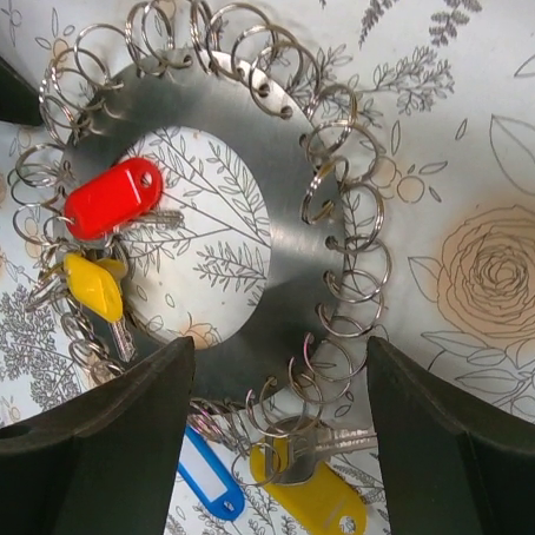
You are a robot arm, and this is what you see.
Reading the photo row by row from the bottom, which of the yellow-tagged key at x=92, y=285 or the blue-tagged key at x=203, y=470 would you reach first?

The blue-tagged key

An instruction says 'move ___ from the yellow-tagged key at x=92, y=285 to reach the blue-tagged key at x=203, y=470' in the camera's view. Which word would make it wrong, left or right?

Left

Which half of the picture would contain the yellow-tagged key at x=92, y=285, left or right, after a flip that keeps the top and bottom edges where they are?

Right

